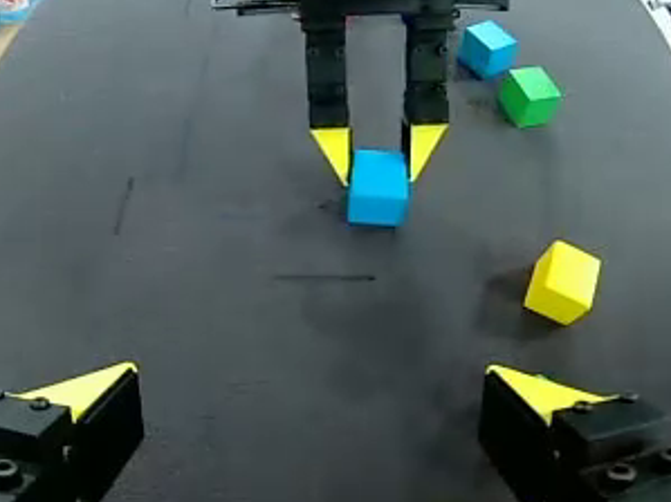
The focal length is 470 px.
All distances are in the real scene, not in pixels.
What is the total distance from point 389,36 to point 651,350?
0.303m

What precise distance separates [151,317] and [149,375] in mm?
33

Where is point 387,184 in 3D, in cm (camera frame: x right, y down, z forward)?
(2.8, -3.5, 24.9)

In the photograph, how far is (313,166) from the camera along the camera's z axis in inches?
11.43

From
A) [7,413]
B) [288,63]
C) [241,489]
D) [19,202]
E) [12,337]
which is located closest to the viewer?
[7,413]

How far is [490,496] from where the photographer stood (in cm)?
20.7

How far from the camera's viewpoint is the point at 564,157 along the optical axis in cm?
30.3

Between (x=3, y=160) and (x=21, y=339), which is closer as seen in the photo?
(x=21, y=339)

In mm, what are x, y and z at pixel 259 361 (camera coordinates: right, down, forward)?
(-38, 57, 235)

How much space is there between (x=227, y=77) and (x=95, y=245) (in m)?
0.157

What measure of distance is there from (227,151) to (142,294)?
0.108 metres

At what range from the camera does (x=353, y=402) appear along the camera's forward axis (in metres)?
0.228

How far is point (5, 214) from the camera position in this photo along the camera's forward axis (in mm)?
264

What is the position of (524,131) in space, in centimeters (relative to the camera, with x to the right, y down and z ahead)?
(13.6, -8.3, 31.3)

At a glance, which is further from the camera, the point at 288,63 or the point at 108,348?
the point at 288,63

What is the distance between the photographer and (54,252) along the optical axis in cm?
25.4

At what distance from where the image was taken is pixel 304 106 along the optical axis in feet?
1.028

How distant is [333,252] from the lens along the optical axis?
26.5 cm

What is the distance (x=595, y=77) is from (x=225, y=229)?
33.1 cm

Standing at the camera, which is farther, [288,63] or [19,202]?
[288,63]

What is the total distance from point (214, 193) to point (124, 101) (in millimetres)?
115

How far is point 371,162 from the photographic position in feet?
0.839

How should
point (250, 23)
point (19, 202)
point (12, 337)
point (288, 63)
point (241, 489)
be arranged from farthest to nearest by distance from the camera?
point (250, 23) → point (288, 63) → point (19, 202) → point (12, 337) → point (241, 489)
